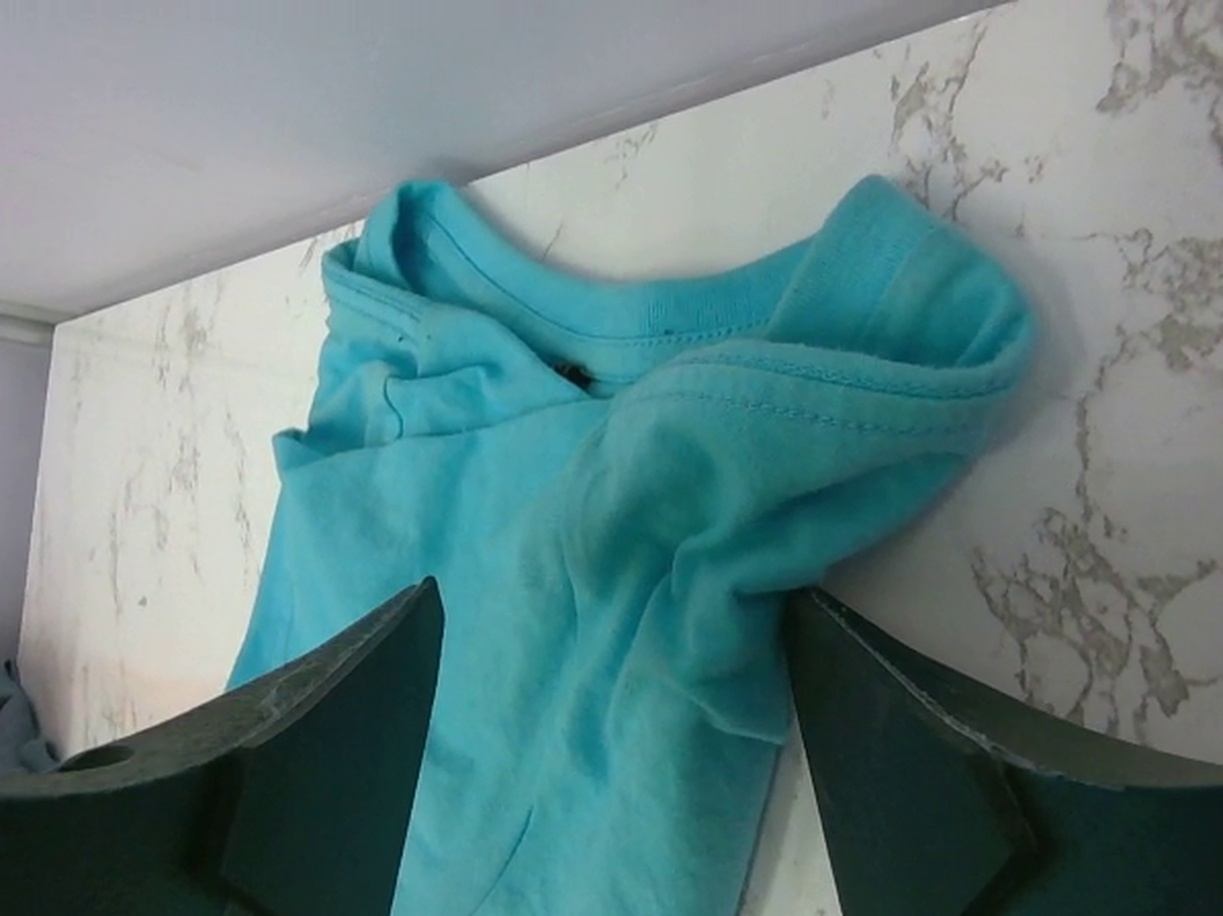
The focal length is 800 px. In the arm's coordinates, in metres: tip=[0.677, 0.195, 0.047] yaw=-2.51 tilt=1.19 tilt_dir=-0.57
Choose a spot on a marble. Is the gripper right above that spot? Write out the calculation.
Marble: at (1097, 573)
Spot straight below the gripper: (635, 605)
Gap right in the image ≈ 0.075 m
Gap up in the image ≈ 0.002 m
Image right, in the arm's axes = (cos(yaw), sin(yaw)) = (cos(-2.51), sin(-2.51)) = (-0.807, -0.590)
Image up, in the arm's axes = (-sin(yaw), cos(yaw)) = (0.590, -0.807)
Move = gap right · image right + gap up · image up = 0.075 · (-0.807, -0.590) + 0.002 · (0.590, -0.807) = (-0.059, -0.046) m
New position = tip + move = (0.677, 0.195) + (-0.059, -0.046) = (0.618, 0.149) m
Length of the move = √((-0.059)² + (-0.046)²) = 0.075 m
Lined up (within 0.02 m)? 0.075 ≥ 0.02, so no
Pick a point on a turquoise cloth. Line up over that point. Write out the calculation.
Turquoise cloth: at (614, 530)
Spot straight below the gripper: (635, 605)
Gap right in the image ≈ 0.001 m
Gap up in the image ≈ 0.013 m
Image right, in the arm's axes = (cos(yaw), sin(yaw)) = (cos(-2.51), sin(-2.51)) = (-0.807, -0.590)
Image up, in the arm's axes = (-sin(yaw), cos(yaw)) = (0.590, -0.807)
Move = gap right · image right + gap up · image up = 0.001 · (-0.807, -0.590) + 0.013 · (0.590, -0.807) = (0.007, -0.011) m
New position = tip + move = (0.677, 0.195) + (0.007, -0.011) = (0.684, 0.184) m
Length of the move = √(0.007² + (-0.011)²) = 0.013 m
Lined up to begin with (within 0.02 m)? 0.013 < 0.02, so yes
